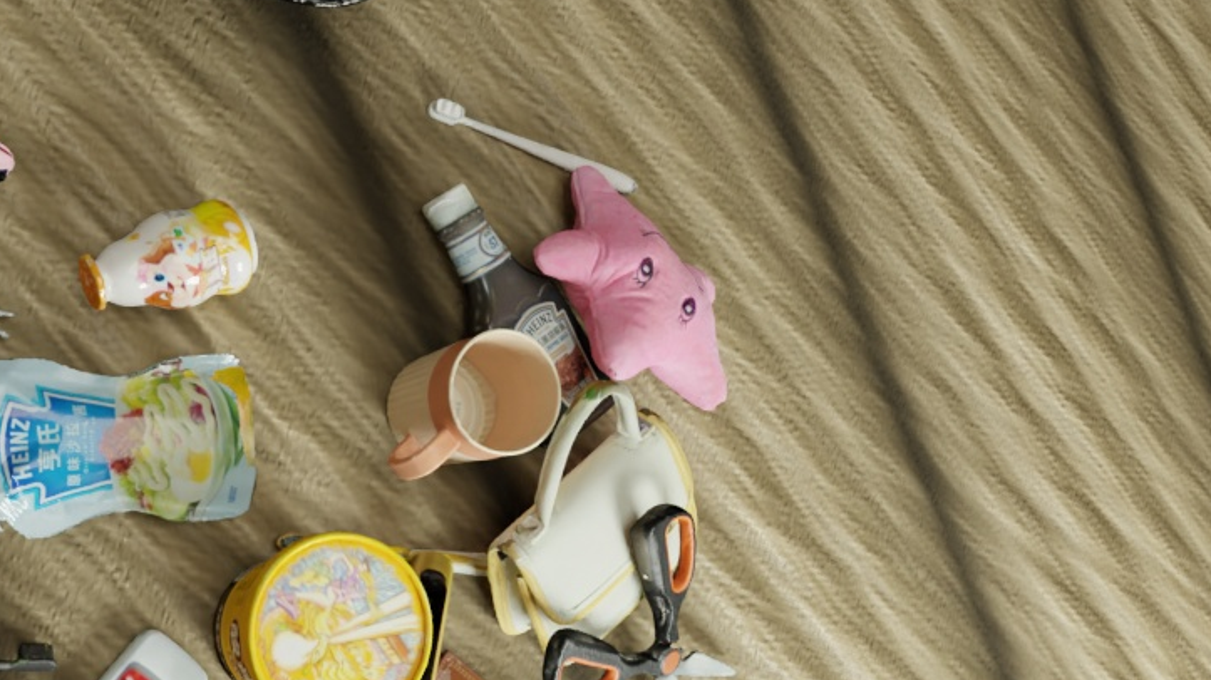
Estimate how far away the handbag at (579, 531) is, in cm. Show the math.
Edges: (649, 412), (516, 635)
Actual size ≈ 17.8 cm
Size in the image = √((649 - 516)² + (635 - 412)²) = 260 px
Focal length ≈ 1540 px
Distance from the camera = focal length · actual size / size in the image = 1540 · 17.8 / 260 = 105.4 cm
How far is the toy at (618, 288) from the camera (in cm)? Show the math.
Edges: (555, 232), (726, 398)
Actual size ≈ 17.4 cm
Size in the image = √((726 - 555)² + (398 - 232)²) = 238 px
Distance from the camera = focal length · actual size / size in the image = 1540 · 17.4 / 238 = 112.6 cm
